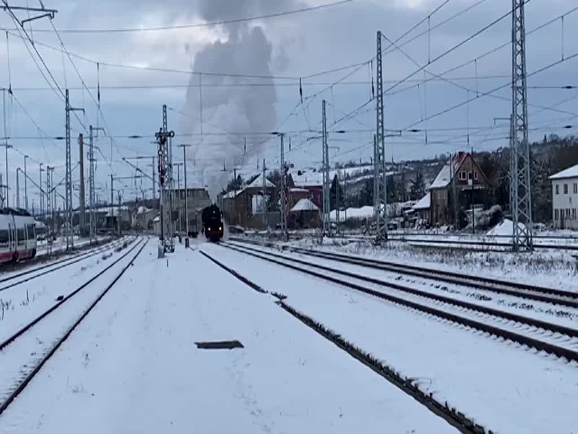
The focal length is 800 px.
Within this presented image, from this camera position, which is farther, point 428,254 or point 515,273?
point 428,254

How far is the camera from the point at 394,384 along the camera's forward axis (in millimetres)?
9922

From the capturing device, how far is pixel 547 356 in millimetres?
11484

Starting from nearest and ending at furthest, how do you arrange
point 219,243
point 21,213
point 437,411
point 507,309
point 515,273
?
1. point 437,411
2. point 507,309
3. point 515,273
4. point 21,213
5. point 219,243

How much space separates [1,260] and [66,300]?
64.9ft

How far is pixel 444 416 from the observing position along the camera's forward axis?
8297 mm

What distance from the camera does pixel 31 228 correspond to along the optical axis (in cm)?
5269

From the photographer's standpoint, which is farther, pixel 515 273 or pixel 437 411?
pixel 515 273

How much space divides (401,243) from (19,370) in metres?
39.1

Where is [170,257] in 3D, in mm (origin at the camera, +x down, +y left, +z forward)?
(2552, 7374, 49656)

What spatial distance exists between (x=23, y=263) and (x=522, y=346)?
135 ft

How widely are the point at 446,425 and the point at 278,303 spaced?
12506 mm

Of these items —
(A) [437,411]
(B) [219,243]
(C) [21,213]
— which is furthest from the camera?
(B) [219,243]

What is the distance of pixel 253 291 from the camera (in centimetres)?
2383

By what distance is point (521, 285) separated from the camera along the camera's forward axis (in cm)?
2138

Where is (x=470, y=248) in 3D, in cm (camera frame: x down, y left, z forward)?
(163, -927, 4066)

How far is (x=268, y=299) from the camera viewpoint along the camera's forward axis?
2123 centimetres

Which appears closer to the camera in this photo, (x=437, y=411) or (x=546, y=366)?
(x=437, y=411)

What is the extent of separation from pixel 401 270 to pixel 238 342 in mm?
15970

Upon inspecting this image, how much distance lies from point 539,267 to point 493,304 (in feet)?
30.8

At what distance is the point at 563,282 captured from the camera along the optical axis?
22.6 metres

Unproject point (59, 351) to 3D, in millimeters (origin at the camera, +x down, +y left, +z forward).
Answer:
(2286, 3913, 13578)

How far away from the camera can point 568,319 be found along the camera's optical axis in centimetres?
1523
